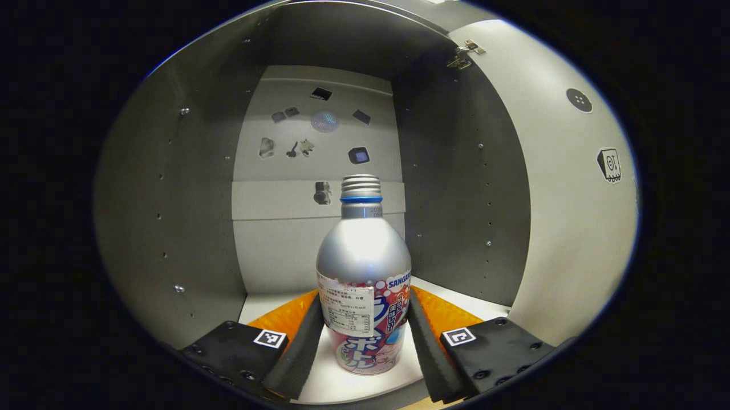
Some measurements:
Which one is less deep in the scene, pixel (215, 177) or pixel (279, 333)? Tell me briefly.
pixel (279, 333)
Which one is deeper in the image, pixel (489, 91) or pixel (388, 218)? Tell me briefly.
Looks like pixel (388, 218).
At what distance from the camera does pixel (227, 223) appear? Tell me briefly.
The depth is 22.6 centimetres.
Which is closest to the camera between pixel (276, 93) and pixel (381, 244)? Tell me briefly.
Going with pixel (381, 244).
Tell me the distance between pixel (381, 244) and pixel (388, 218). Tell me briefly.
Somewhere around 28.8 centimetres.
